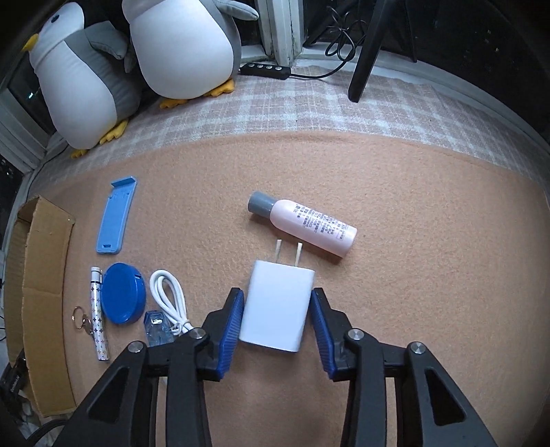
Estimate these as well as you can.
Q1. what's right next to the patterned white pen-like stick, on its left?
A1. A small metal ring is next to it on the left.

Q2. The white plug charger at 277,306 or the blue stand at 117,215: which one is nearer the camera?
A2. The white plug charger.

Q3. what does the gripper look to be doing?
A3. Gripping or picking up a white plug charger.

Q4. how far away is the grey cap at 261,204 from the camera in this shot
(in cm) No need to be exact. Say it as you would aloud.
A4. Thirteen centimetres.

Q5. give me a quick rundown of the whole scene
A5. A black gripper with blue finger pads is around a white plug charger over a brown surface. Small items such as a blue round case, a coiled white cable, a flat blue stand and a small pink bottle with a grey cap are spread around it. Two grey and white penguin plushies sit on checked fabric at the back, and an open cardboard box is at the left edge.

